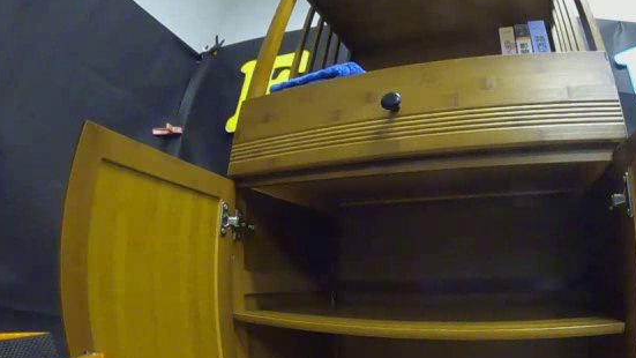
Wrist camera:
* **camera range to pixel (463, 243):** 66cm
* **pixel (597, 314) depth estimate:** 32cm
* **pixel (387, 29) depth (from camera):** 91cm
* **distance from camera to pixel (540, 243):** 59cm
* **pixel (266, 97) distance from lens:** 60cm
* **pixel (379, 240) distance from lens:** 75cm
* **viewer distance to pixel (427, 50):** 93cm
